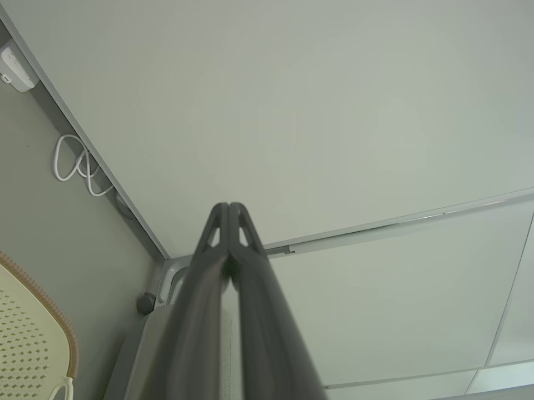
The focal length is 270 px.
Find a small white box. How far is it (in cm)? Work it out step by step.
Location: (10, 63)
Opposite edges: (1, 77), (27, 60)
Apparent span = √((27 - 1)² + (77 - 60)²) = 31 px
Real span ≈ 6.9 cm
Depth = focal length × real span / apparent span = 270 × 6.9 / 31 = 60.1 cm
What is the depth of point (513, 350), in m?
1.199
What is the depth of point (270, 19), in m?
0.540
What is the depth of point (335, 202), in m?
0.791
